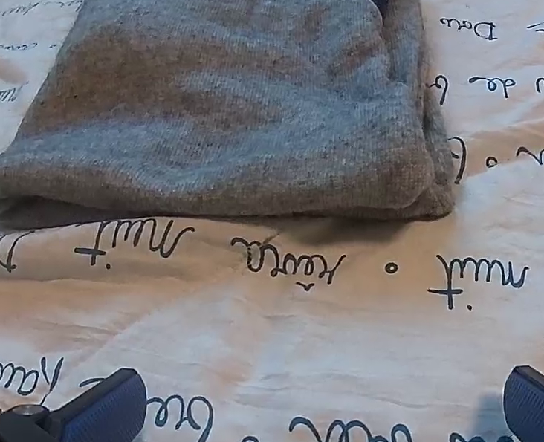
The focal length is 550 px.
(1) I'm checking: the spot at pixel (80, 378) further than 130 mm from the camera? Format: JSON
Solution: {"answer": true}
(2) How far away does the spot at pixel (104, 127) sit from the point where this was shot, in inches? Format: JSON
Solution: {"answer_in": 9.8}
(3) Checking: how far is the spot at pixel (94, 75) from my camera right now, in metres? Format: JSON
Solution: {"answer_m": 0.263}
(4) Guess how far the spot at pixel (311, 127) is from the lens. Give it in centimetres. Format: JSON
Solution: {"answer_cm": 21.7}
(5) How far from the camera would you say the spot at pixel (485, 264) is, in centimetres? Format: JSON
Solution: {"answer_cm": 18.7}
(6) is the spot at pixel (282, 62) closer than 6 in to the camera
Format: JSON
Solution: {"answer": false}
